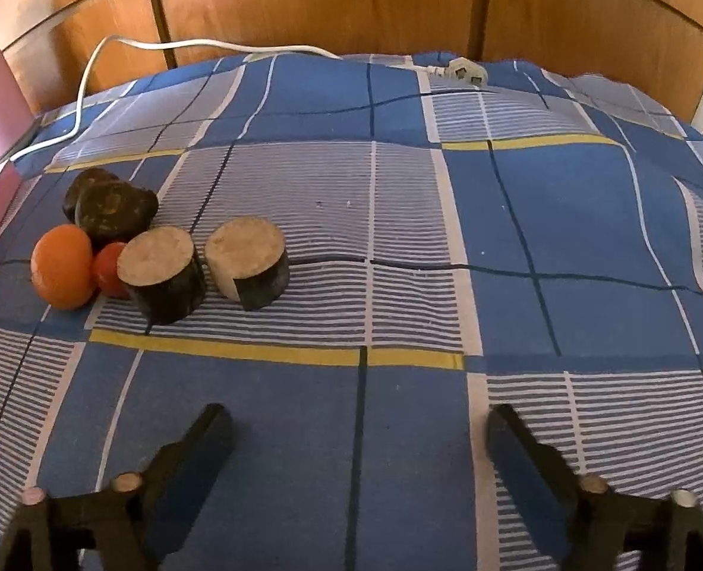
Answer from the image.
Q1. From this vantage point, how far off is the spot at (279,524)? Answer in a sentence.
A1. The range from the camera to the spot at (279,524) is 90 mm.

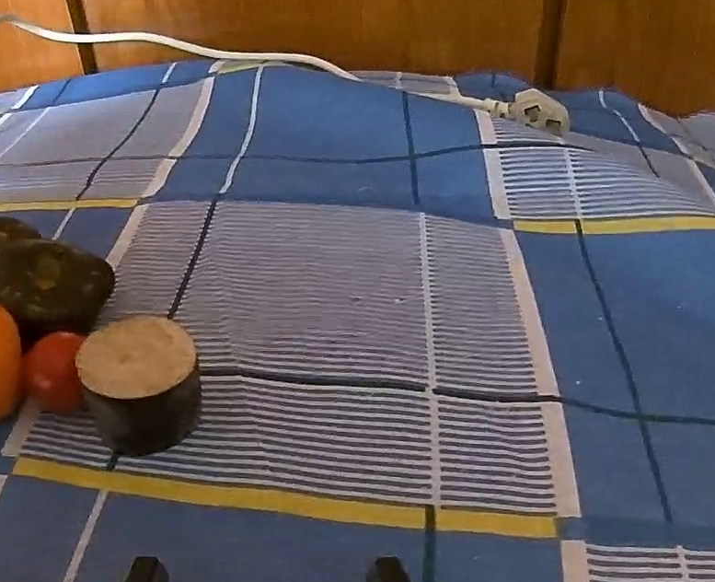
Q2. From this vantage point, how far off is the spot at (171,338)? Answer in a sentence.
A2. The range from the camera to the spot at (171,338) is 156 mm.

